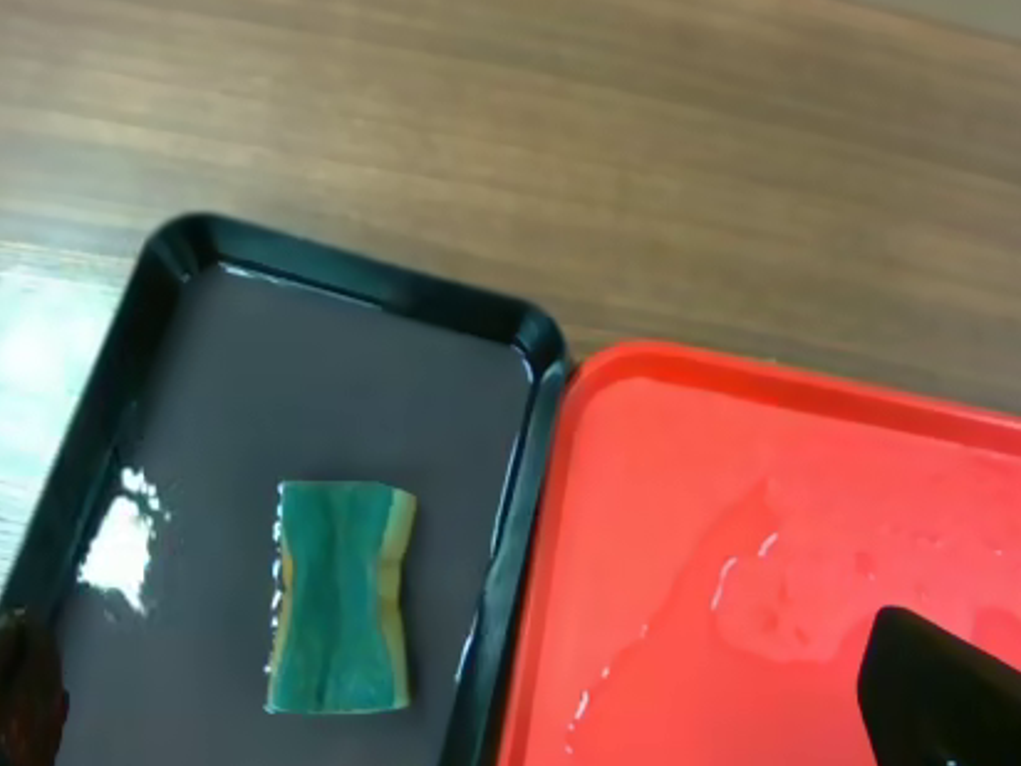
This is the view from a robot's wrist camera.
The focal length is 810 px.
Q1. Determine the physical width of the sponge. (Unit: cm) Answer in a sentence.
A1. The true width of the sponge is 4.9 cm.

Q2. Before I go further, how long is the sponge in cm? Answer in a sentence.
A2. End to end, the sponge spans about 8.9 cm.

Q3. Can you tell how far the black-rimmed dark tray is from the camera in cm? Answer in a sentence.
A3. The camera's distance to the black-rimmed dark tray comes out to 35.1 cm.

